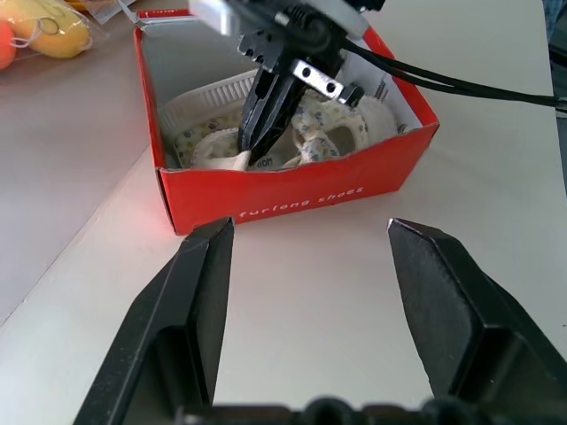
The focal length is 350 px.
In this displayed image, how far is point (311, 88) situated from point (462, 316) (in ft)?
0.626

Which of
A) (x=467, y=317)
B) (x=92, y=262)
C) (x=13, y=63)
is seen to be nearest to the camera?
(x=467, y=317)

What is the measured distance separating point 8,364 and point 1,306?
0.127 feet

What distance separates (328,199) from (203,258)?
7.99 inches

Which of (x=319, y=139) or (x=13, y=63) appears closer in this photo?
(x=319, y=139)

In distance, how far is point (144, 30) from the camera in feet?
0.927

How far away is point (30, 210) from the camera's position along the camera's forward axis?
25.3 centimetres

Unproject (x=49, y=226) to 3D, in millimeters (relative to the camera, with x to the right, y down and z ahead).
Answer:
(-168, 9, 249)

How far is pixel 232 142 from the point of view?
0.875 ft

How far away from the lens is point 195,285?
66mm

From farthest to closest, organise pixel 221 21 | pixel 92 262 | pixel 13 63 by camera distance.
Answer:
pixel 13 63, pixel 92 262, pixel 221 21

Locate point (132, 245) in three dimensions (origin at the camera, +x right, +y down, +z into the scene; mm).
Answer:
(-107, 22, 246)

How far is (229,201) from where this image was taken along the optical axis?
238 millimetres

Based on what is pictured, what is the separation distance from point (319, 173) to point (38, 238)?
7.95 inches

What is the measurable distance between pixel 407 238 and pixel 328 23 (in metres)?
0.151

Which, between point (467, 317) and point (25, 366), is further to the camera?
point (25, 366)

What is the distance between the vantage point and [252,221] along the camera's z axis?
0.858 ft

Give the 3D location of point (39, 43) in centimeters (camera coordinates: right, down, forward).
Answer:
(-22.9, -16.0, 32.3)

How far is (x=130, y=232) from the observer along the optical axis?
25.2 centimetres

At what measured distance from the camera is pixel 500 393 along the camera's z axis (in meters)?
0.064

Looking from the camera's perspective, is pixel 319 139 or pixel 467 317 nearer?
pixel 467 317

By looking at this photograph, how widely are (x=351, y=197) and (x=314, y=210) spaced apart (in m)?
0.031

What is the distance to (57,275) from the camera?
230 mm
